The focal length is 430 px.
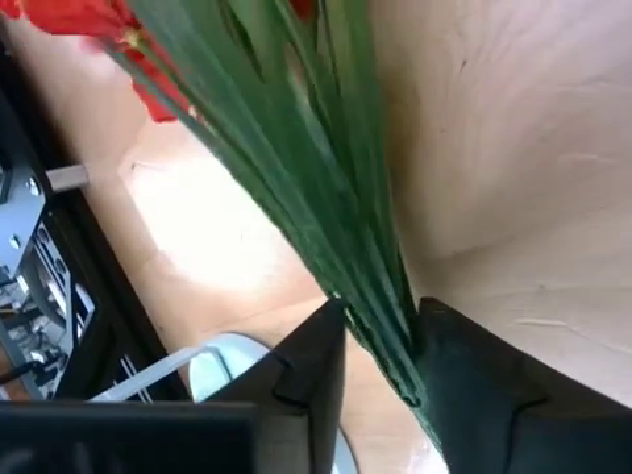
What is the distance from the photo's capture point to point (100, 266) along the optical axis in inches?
9.47

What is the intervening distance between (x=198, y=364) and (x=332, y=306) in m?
0.132

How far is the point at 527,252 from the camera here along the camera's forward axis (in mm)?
94

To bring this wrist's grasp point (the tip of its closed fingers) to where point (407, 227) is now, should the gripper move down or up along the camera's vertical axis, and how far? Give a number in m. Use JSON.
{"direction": "up", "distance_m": 0.023}

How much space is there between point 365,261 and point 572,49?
5.8cm

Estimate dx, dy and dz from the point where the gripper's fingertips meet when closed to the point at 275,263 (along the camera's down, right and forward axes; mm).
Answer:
(-10, -28, 46)

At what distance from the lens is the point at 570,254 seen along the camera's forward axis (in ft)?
0.288

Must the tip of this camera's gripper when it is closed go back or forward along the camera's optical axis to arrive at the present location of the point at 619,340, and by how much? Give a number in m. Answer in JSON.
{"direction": "back", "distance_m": 0.022}

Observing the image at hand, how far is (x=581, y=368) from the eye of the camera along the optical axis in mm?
95

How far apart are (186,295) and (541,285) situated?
16.7 centimetres

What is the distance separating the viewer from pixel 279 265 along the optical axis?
0.506ft

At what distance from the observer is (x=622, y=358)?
3.46 inches

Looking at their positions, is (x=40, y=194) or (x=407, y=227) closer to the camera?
(x=407, y=227)

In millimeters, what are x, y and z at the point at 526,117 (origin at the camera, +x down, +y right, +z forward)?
(-24, 42, 84)

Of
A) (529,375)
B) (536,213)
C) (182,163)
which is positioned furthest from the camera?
(182,163)

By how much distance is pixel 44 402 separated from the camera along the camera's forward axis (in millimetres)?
37

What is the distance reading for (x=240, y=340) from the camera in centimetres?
18.5

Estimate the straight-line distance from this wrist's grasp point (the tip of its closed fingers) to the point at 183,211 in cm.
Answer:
10.9

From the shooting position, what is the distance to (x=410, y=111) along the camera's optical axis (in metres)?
0.101

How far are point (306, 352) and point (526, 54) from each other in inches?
2.74

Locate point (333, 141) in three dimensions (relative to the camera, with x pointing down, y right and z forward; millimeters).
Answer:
(-21, 4, 95)

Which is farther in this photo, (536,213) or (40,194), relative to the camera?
(40,194)

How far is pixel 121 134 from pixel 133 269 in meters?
0.081

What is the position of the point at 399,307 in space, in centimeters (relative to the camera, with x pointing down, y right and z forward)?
(1.7, 2.0, 10.1)

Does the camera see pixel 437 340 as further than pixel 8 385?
No

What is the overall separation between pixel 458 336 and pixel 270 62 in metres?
0.067

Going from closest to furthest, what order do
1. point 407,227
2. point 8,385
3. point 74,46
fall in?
1. point 407,227
2. point 74,46
3. point 8,385
